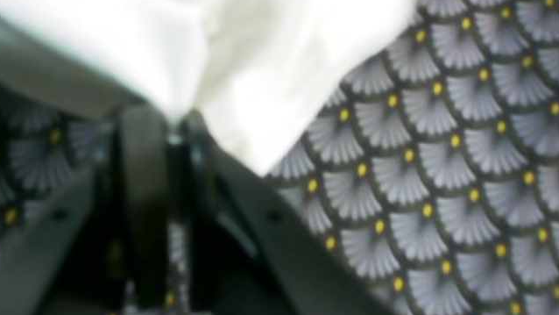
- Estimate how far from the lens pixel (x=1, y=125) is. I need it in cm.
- Around 18.9 cm.
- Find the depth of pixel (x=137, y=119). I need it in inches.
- Around 4.0 in.
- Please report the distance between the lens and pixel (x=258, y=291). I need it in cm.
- Around 7.6 cm.
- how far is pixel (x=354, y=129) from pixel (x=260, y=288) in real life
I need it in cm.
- Around 18.2 cm.
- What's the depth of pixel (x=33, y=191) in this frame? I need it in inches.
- Around 7.4 in.
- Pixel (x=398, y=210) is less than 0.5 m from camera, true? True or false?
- True.
